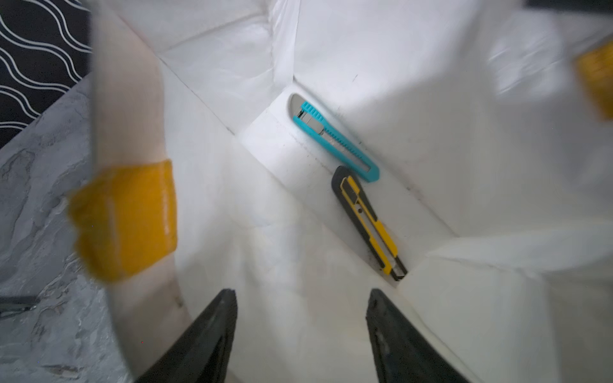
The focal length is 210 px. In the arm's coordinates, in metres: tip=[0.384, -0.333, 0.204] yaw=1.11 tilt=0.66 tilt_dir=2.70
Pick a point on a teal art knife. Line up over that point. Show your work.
Teal art knife: at (334, 138)
Where the gripper would land: (305, 253)
Gap right in the picture ≈ 0.041 m
Gap up in the picture ≈ 0.144 m
Picture right, in the arm's axes = (cos(yaw), sin(yaw)) = (cos(1.11), sin(1.11)) = (0.445, 0.896)
Picture up, in the arm's axes = (-sin(yaw), cos(yaw)) = (-0.896, 0.445)
Move = gap right × picture right + gap up × picture up = 0.041 × (0.445, 0.896) + 0.144 × (-0.896, 0.445) = (-0.111, 0.101) m
New position = tip + move = (0.384, -0.333) + (-0.111, 0.101) = (0.273, -0.232) m
Length of the move = √((-0.111)² + 0.101²) = 0.150 m
Lined up already (within 0.02 m)? 0.150 ≥ 0.02, so no
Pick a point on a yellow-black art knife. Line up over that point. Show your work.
Yellow-black art knife: at (367, 222)
Where the gripper would land: (305, 253)
Gap right in the picture ≈ 0.082 m
Gap up in the picture ≈ 0.036 m
Picture right, in the arm's axes = (cos(yaw), sin(yaw)) = (cos(1.11), sin(1.11)) = (0.445, 0.896)
Picture up, in the arm's axes = (-sin(yaw), cos(yaw)) = (-0.896, 0.445)
Move = gap right × picture right + gap up × picture up = 0.082 × (0.445, 0.896) + 0.036 × (-0.896, 0.445) = (0.004, 0.089) m
New position = tip + move = (0.384, -0.333) + (0.004, 0.089) = (0.388, -0.244) m
Length of the move = √(0.004² + 0.089²) = 0.089 m
Lined up already (within 0.02 m)? 0.089 ≥ 0.02, so no
